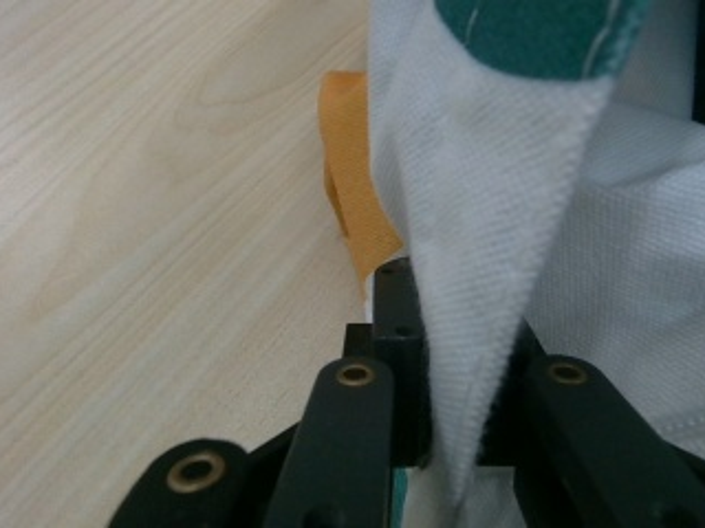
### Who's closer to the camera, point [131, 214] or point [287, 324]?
point [287, 324]

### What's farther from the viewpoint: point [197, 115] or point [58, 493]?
point [197, 115]

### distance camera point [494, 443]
79 mm

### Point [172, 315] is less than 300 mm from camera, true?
yes

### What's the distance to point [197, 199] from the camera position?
161 mm

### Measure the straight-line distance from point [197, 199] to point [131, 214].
21 mm

